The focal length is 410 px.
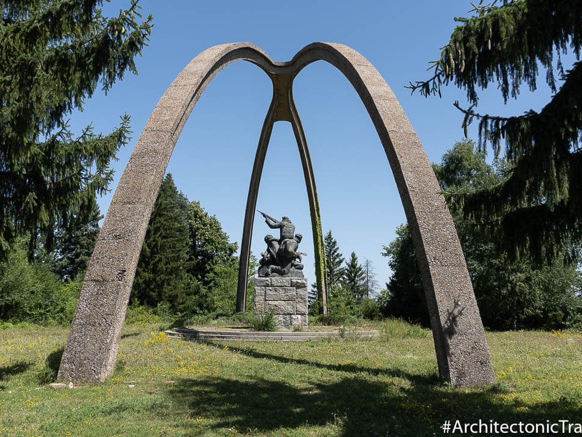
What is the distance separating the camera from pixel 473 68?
197 inches

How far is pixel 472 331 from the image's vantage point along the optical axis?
6382 millimetres

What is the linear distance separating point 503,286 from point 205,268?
23947 mm

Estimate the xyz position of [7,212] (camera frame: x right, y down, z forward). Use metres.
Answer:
(-4.96, -0.11, 7.11)

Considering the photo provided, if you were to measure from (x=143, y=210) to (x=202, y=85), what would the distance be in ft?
12.6

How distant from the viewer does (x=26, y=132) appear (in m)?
5.72

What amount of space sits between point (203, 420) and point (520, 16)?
5795mm

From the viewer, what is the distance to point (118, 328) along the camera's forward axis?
6587 millimetres

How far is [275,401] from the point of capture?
17.8 ft

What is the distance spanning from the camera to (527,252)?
623cm

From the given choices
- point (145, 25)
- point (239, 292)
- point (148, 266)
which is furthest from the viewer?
point (148, 266)

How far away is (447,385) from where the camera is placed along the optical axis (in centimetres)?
613

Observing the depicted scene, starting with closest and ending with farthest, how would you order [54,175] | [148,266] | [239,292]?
[54,175]
[239,292]
[148,266]

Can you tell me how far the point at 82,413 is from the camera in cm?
474

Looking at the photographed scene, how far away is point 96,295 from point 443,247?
18.6ft

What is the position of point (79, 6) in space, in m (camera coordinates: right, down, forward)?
(-3.12, -3.12, 5.99)

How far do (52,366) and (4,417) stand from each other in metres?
2.16

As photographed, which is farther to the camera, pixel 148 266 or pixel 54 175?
pixel 148 266

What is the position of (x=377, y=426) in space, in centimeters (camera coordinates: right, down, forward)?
(90, 218, 430)

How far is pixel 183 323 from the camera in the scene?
50.4ft

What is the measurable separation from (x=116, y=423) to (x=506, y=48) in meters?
5.97

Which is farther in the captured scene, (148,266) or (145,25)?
(148,266)
